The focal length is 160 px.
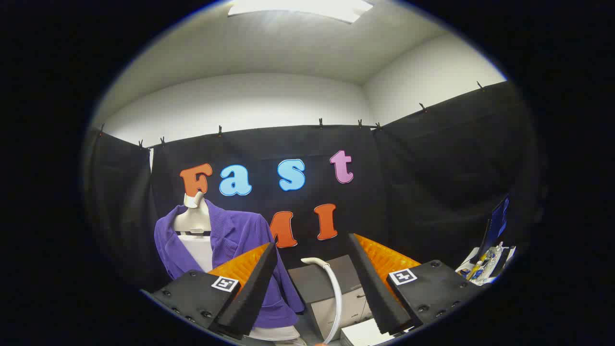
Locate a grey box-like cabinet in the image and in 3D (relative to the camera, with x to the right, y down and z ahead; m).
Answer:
(331, 293), at (0.079, 0.520, 0.457)

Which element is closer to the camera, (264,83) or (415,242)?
(415,242)

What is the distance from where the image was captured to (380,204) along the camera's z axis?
131.4cm

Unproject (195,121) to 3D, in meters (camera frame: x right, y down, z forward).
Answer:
(-1.429, -0.808, 1.409)

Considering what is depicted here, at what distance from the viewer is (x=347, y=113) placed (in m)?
2.132

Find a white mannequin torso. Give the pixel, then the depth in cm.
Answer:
(193,218), 36.3 cm

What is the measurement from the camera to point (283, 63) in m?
1.712

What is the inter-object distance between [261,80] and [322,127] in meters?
1.504

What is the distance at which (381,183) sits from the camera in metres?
1.355

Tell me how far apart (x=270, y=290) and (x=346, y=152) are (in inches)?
48.61

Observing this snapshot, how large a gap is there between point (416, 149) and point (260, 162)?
125.8cm

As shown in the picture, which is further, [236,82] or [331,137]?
[236,82]

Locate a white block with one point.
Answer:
[365, 334]

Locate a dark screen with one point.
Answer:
(497, 223)

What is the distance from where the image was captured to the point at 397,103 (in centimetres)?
173.8

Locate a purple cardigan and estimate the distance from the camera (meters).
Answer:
(230,240), 0.367 meters

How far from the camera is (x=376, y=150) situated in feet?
4.627

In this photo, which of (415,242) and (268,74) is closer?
(415,242)

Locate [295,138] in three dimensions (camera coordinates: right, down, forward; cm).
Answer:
(-12.9, -37.8, 121.9)

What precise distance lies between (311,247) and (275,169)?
720 millimetres

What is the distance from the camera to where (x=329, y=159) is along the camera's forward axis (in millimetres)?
1249

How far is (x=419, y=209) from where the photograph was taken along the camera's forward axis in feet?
3.538
